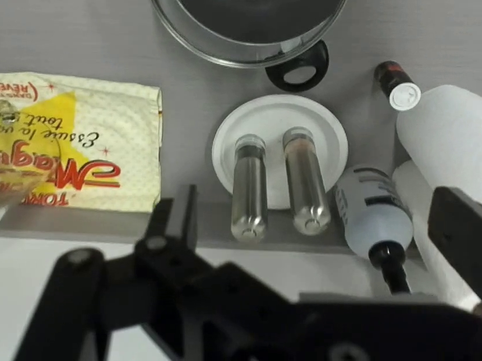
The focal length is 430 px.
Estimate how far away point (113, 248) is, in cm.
73.9
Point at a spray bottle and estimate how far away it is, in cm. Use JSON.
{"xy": [375, 216], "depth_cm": 63.5}
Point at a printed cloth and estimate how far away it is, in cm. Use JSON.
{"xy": [91, 134], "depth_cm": 73.9}
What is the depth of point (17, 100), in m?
0.713
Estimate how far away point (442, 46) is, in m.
0.634
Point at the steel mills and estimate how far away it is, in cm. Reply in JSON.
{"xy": [249, 193], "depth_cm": 60.7}
